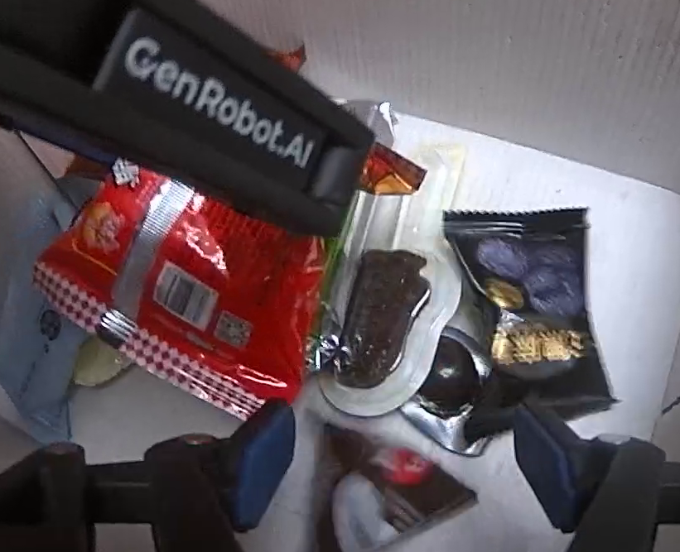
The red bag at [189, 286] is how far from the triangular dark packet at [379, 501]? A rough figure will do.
0.10 m.
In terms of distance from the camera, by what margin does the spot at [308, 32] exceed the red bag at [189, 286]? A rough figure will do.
0.07 m.
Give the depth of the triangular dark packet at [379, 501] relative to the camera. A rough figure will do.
0.20 m.
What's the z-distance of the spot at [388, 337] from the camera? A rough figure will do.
0.21 m.
